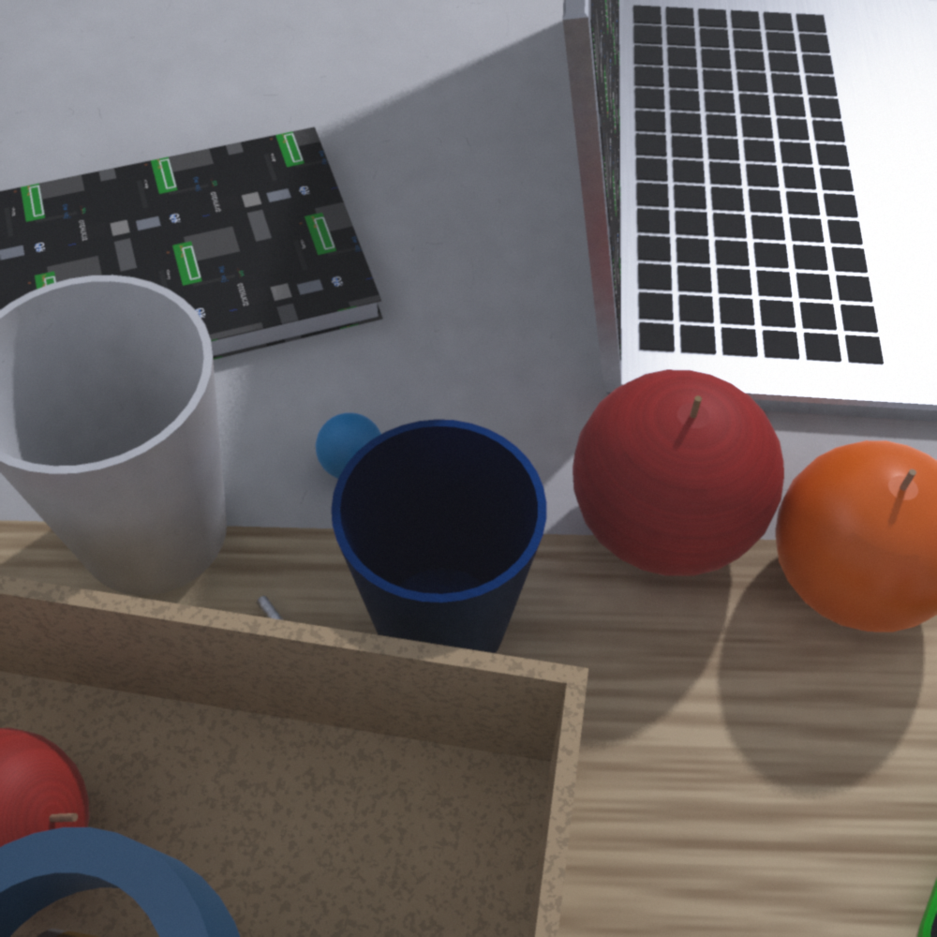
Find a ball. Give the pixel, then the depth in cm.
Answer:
[343,440], 47.0 cm

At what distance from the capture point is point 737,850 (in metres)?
0.404

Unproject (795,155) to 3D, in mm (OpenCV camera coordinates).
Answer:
(172, -164, 594)

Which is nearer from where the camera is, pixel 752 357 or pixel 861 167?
pixel 752 357

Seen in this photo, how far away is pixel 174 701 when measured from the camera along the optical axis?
16.92 inches

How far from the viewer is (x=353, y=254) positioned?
549 millimetres

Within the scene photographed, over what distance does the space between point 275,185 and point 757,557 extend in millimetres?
302

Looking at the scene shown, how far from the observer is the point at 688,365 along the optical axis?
514 millimetres

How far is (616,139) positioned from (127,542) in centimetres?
29.1

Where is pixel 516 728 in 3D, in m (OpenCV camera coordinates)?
(0.017, 0.091, 0.397)

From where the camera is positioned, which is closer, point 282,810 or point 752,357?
point 282,810

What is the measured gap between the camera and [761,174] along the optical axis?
23.03 inches

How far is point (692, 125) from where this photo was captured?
0.606m

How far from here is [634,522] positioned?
1.373 ft

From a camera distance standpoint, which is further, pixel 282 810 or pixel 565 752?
pixel 282 810

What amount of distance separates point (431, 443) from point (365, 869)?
0.495 feet

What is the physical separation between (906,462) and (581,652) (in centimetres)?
14.2

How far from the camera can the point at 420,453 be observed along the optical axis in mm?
408
